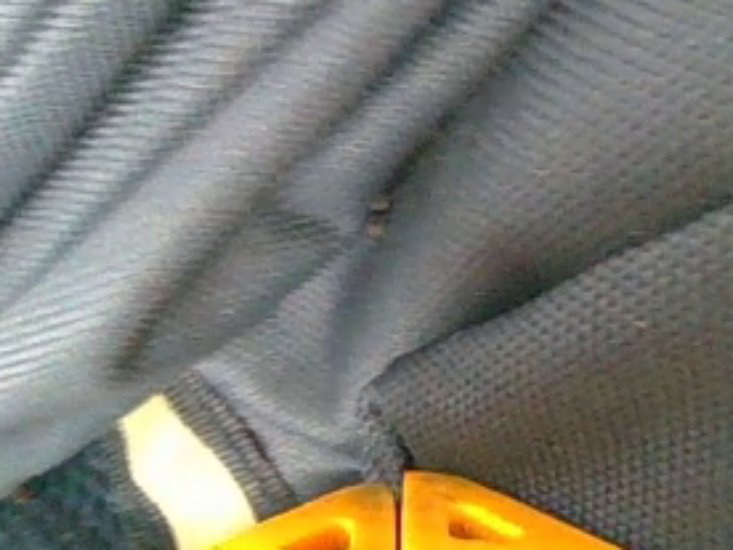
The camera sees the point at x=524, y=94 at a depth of 75 mm.
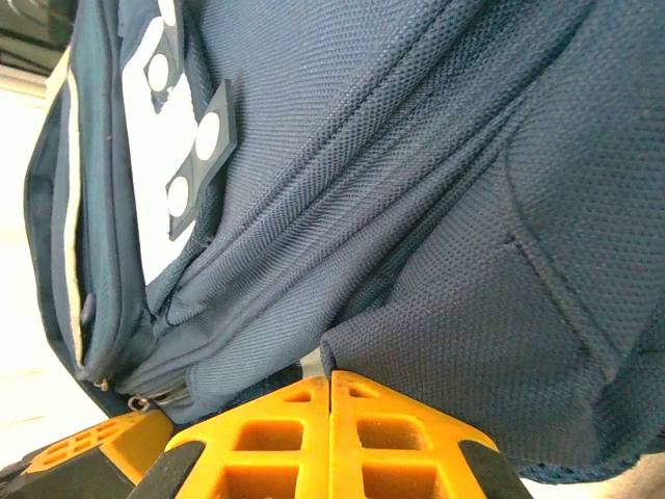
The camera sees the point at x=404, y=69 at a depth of 71 mm.
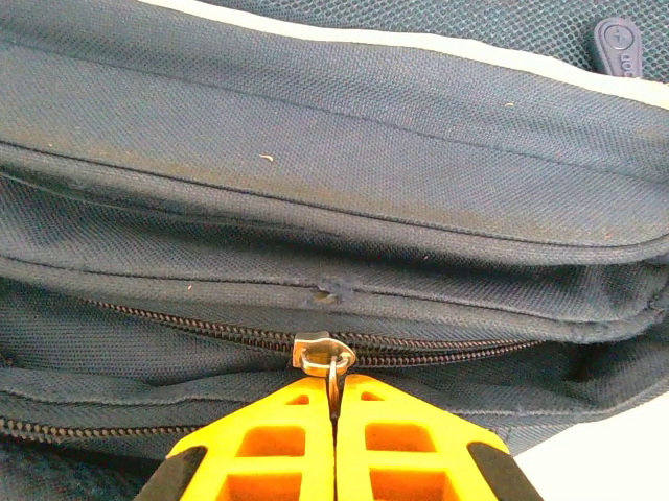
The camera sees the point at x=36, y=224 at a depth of 92 mm.
